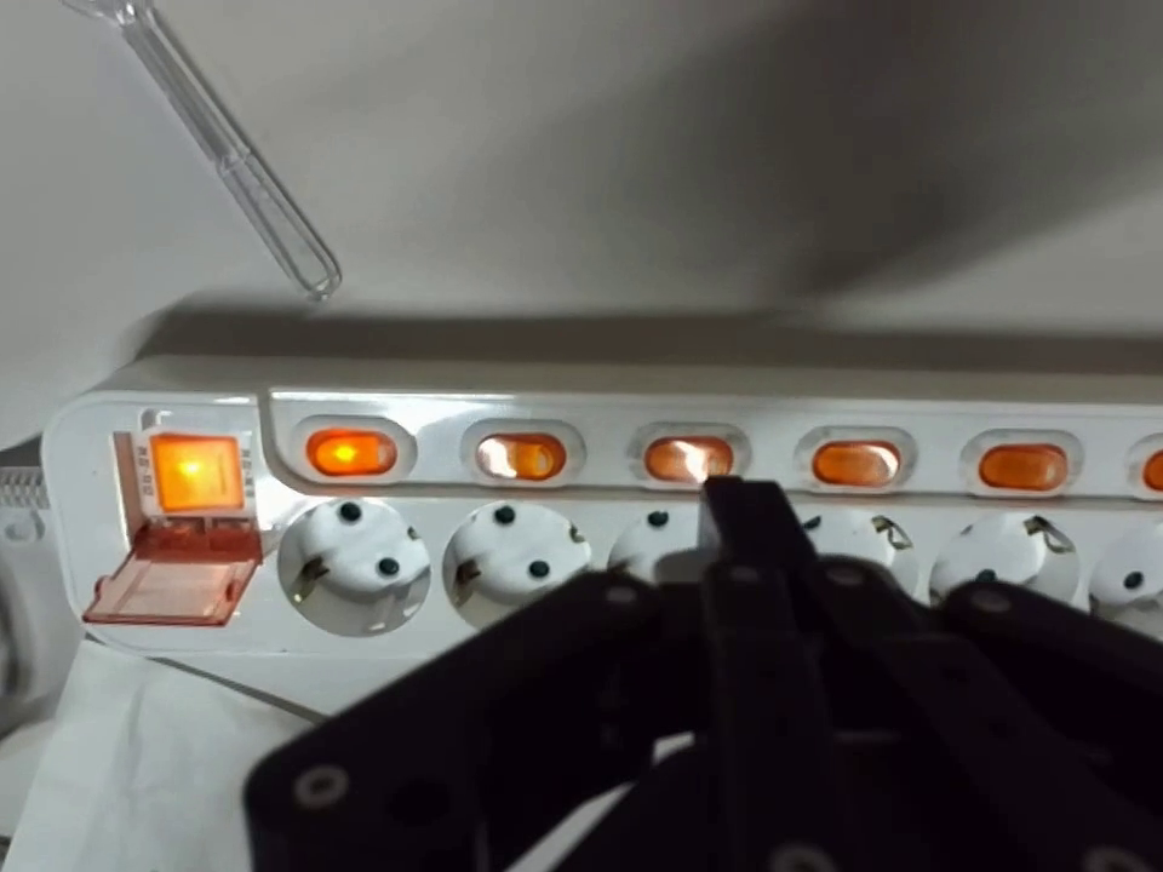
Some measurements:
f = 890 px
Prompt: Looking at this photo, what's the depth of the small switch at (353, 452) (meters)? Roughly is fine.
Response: 0.22

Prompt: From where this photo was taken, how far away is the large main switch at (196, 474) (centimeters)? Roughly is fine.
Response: 22

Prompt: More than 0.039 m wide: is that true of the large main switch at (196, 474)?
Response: no

